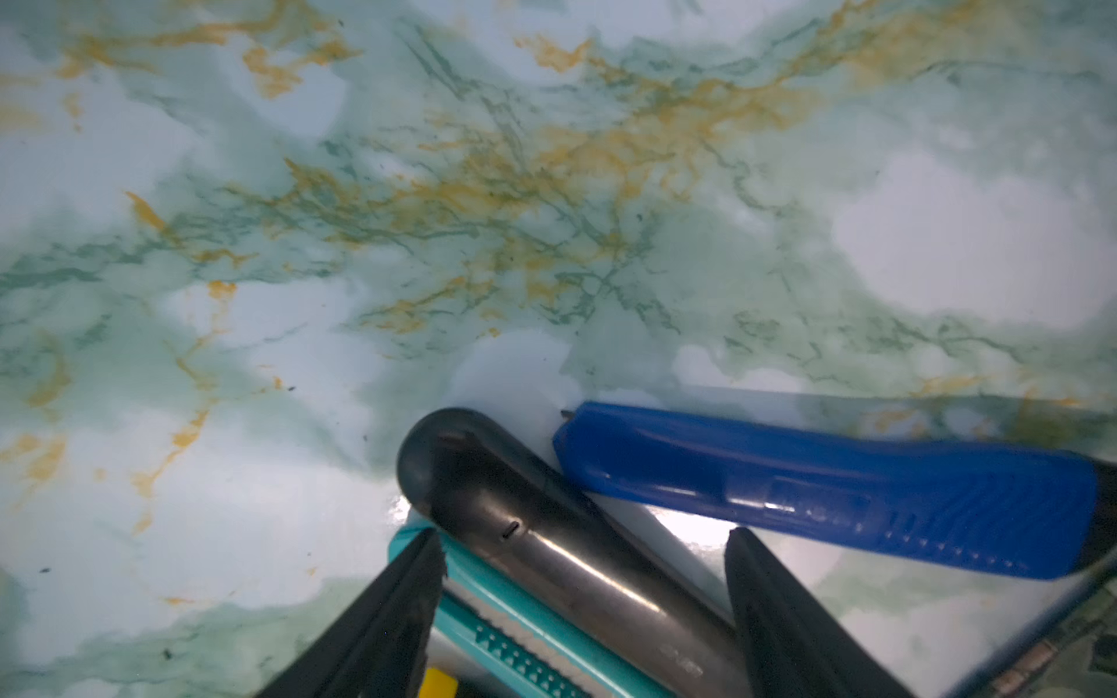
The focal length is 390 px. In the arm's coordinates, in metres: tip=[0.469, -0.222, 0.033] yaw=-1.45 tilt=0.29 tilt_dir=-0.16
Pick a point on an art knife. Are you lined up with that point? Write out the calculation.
Art knife: pixel (544, 544)
Spot straight below the gripper: (576, 539)
Error right in the image ≈ -0.007 m
Error up in the image ≈ 0.000 m
Image right, in the arm's axes = (cos(yaw), sin(yaw)) = (cos(-1.45), sin(-1.45)) = (0.121, -0.993)
Image up, in the arm's axes = (-sin(yaw), cos(yaw)) = (0.993, 0.121)
Move = error right × image right + error up × image up = -0.007 × (0.121, -0.993) + 0.000 × (0.993, 0.121) = (-0.001, 0.007) m
Goal = tip + move = (0.469, -0.222) + (-0.001, 0.007) = (0.468, -0.215) m
Length of the move = √((-0.001)² + 0.007²) = 0.007 m
Lined up (within 0.02 m)? 0.007 < 0.02, so yes
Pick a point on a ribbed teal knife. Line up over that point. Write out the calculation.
Ribbed teal knife: pixel (513, 641)
Spot straight below the gripper: (576, 539)
Error right in the image ≈ -0.018 m
Error up in the image ≈ -0.039 m
Image right, in the arm's axes = (cos(yaw), sin(yaw)) = (cos(-1.45), sin(-1.45)) = (0.121, -0.993)
Image up, in the arm's axes = (-sin(yaw), cos(yaw)) = (0.993, 0.121)
Move = error right × image right + error up × image up = -0.018 × (0.121, -0.993) + (-0.039) × (0.993, 0.121) = (-0.041, 0.013) m
Goal = tip + move = (0.469, -0.222) + (-0.041, 0.013) = (0.428, -0.209) m
Length of the move = √((-0.041)² + 0.013²) = 0.043 m
Already lined up (within 0.02 m)? 0.043 ≥ 0.02, so no
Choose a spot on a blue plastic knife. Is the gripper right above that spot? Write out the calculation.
Blue plastic knife: pixel (816, 484)
Spot straight below the gripper: (576, 539)
Error right in the image ≈ 0.063 m
Error up in the image ≈ 0.011 m
Image right, in the arm's axes = (cos(yaw), sin(yaw)) = (cos(-1.45), sin(-1.45)) = (0.121, -0.993)
Image up, in the arm's axes = (-sin(yaw), cos(yaw)) = (0.993, 0.121)
Move = error right × image right + error up × image up = 0.063 × (0.121, -0.993) + 0.011 × (0.993, 0.121) = (0.019, -0.061) m
Goal = tip + move = (0.469, -0.222) + (0.019, -0.061) = (0.488, -0.283) m
Length of the move = √(0.019² + (-0.061)²) = 0.064 m
Lined up (within 0.02 m)? 0.064 ≥ 0.02, so no
